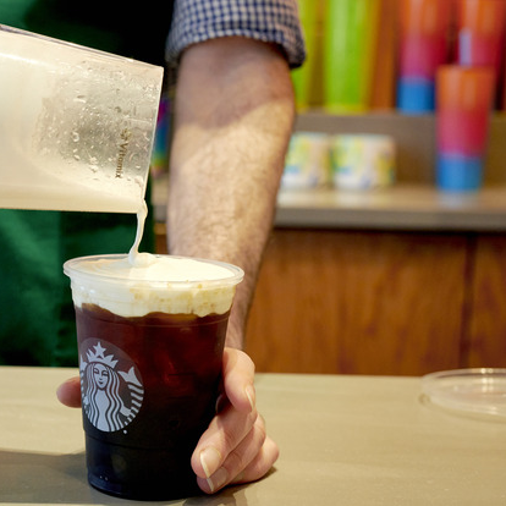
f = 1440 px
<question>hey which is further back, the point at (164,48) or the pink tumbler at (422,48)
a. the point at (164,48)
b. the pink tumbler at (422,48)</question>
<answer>b</answer>
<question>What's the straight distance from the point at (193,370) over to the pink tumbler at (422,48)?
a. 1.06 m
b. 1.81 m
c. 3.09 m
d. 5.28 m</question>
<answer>a</answer>
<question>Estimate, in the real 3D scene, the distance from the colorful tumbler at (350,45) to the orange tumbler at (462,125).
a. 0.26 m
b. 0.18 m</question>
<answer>b</answer>
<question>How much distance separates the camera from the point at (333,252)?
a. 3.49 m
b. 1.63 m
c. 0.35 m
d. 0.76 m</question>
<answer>b</answer>
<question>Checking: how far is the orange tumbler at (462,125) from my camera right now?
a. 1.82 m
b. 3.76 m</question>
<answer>a</answer>
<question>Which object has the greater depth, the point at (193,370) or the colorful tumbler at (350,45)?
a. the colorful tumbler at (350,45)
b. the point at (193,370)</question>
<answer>a</answer>
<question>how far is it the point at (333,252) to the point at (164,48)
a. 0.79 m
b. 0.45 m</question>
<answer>b</answer>
